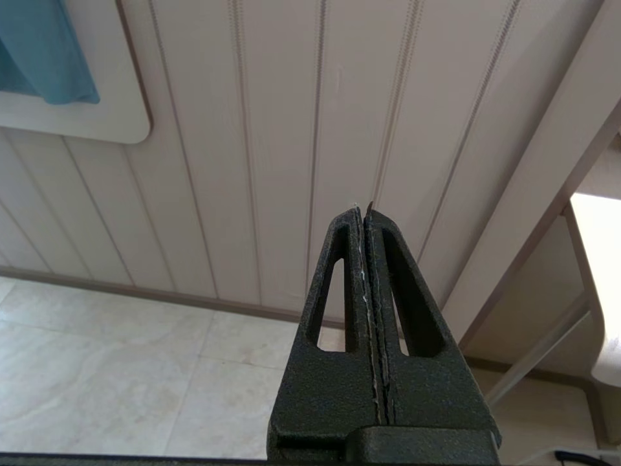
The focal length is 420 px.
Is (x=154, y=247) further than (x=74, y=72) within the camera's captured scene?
Yes

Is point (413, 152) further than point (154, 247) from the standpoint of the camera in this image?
No

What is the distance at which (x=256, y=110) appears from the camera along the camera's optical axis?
70.3 cm

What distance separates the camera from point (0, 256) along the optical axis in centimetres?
116.8

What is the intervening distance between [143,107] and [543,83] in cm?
62.0

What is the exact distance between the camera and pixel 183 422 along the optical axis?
3.209 feet

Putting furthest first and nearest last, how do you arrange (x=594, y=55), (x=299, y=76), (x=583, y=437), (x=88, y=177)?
(x=583, y=437) → (x=88, y=177) → (x=299, y=76) → (x=594, y=55)

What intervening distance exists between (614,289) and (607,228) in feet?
0.283

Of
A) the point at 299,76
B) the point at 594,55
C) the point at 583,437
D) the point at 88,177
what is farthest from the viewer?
the point at 583,437

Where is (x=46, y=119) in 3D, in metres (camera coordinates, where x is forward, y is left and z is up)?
(0.765, 0.466, 0.201)

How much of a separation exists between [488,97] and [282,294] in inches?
27.06

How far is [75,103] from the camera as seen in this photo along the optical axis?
729mm

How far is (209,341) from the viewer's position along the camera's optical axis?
1.116 meters

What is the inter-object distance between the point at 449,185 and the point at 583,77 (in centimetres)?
28.7

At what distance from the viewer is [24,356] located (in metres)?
1.087

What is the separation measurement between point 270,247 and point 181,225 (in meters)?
0.203

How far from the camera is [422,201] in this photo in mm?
787

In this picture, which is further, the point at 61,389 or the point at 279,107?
the point at 61,389

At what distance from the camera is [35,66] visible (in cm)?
64.4

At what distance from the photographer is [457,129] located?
66.5cm

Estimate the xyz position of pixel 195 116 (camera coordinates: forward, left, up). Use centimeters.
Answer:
(72.9, 19.5, 19.9)

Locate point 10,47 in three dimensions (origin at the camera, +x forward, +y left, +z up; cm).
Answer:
(63.2, 43.5, 27.0)

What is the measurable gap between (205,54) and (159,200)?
36.4cm
